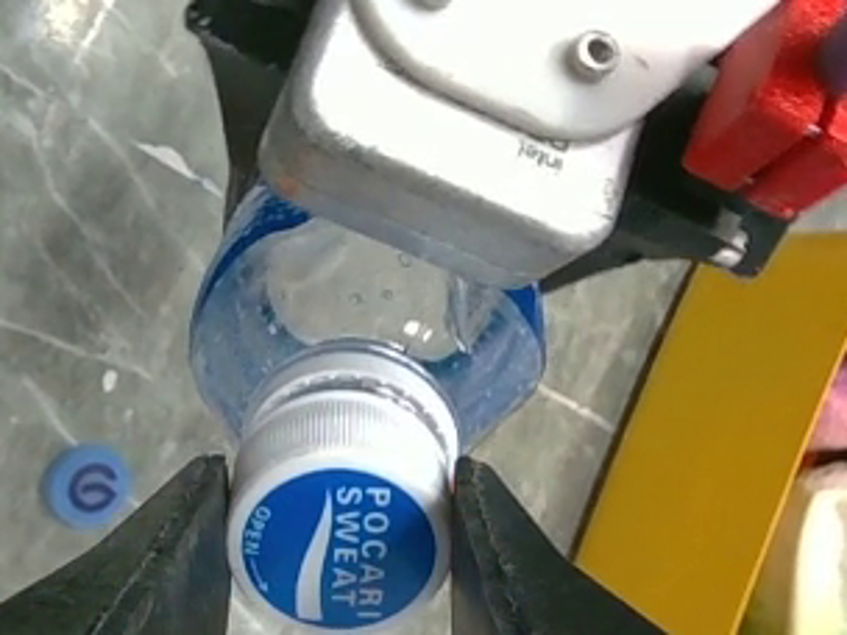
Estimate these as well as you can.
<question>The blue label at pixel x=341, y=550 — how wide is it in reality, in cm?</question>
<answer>about 2.4 centimetres</answer>
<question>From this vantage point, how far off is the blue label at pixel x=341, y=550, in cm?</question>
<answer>about 13.7 centimetres</answer>
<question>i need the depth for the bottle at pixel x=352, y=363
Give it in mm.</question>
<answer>about 154 millimetres</answer>
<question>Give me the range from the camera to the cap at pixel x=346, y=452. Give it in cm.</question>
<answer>about 13.4 centimetres</answer>
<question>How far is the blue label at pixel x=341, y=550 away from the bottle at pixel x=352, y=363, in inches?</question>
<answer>about 1.1 inches</answer>
